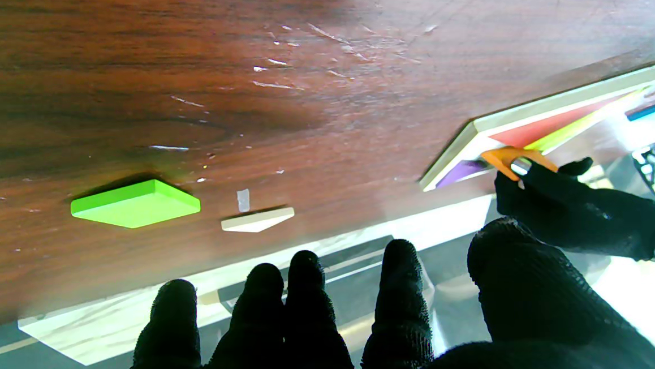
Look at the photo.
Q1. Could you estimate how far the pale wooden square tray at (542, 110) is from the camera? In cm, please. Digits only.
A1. 23.8

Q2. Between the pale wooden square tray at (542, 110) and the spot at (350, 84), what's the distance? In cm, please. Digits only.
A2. 17.9

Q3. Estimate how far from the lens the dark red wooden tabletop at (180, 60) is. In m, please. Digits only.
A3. 0.097

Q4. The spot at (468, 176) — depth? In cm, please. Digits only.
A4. 38.1

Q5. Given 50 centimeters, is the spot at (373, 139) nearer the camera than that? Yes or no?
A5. yes

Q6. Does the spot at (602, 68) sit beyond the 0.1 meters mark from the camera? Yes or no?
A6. yes

